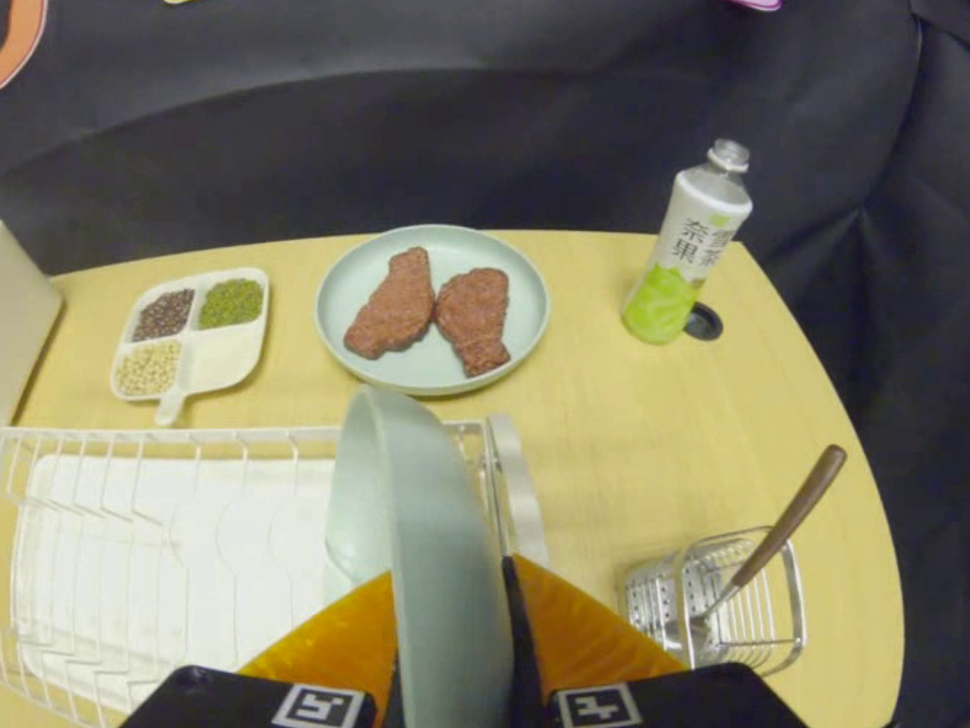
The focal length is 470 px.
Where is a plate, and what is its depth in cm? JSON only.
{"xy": [423, 368], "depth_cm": 38.8}
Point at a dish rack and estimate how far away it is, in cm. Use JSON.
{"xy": [144, 539], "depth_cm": 26.7}
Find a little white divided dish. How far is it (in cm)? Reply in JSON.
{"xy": [222, 350], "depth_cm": 37.9}
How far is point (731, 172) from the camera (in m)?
0.26
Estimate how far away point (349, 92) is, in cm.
41.6
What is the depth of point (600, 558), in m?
0.29
